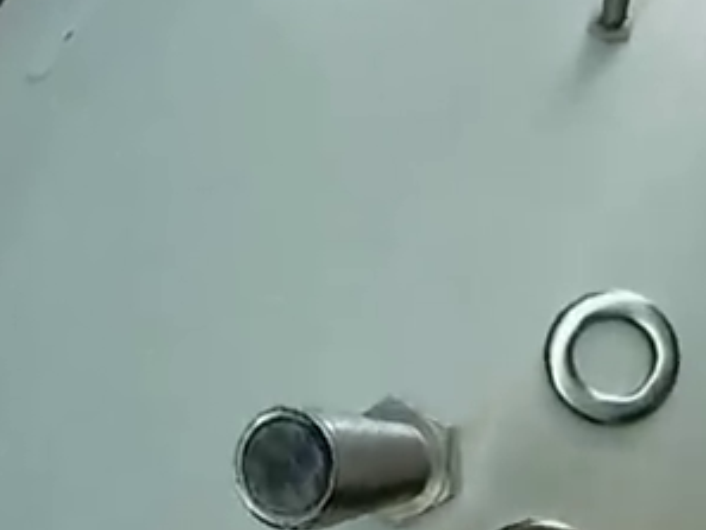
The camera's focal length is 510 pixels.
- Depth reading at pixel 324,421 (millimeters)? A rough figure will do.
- 69 millimetres or so.
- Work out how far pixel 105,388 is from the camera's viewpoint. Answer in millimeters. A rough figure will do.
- About 174 millimetres from the camera.
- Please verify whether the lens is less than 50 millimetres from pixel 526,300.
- no
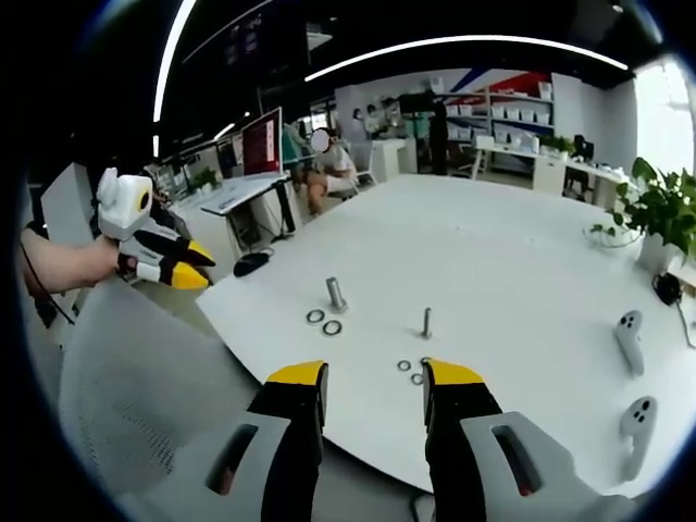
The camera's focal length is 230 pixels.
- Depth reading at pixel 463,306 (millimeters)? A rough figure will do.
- 367 millimetres or so.
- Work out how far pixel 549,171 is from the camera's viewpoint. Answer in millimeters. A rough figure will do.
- About 1957 millimetres from the camera.
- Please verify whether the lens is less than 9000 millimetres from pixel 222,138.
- yes
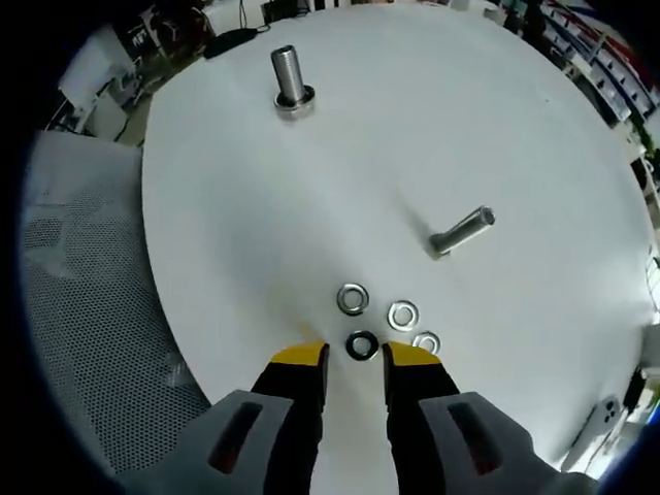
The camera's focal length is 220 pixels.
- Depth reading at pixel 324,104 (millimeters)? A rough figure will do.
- 164 millimetres or so.
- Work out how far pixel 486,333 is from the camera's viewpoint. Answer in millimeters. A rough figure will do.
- About 119 millimetres from the camera.
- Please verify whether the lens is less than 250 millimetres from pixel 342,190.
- yes
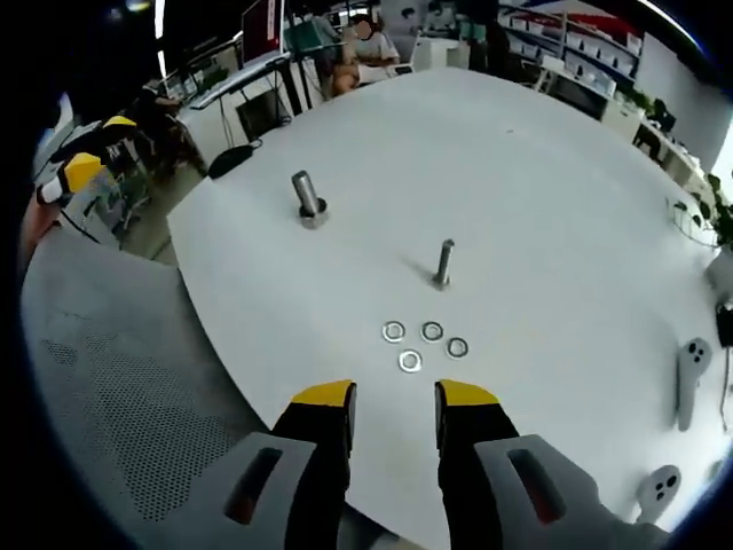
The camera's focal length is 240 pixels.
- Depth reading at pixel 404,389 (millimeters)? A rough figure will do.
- 174 millimetres or so.
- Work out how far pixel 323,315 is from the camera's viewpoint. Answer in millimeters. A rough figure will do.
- About 213 millimetres from the camera.
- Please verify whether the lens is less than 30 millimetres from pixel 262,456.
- no
